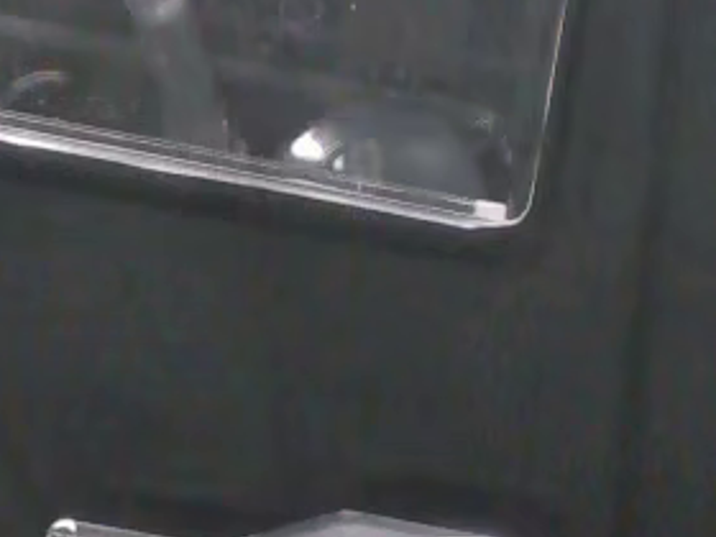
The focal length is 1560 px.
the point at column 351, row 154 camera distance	0.357 m
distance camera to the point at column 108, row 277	0.352 m
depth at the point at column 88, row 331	0.349 m
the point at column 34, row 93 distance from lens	0.360 m
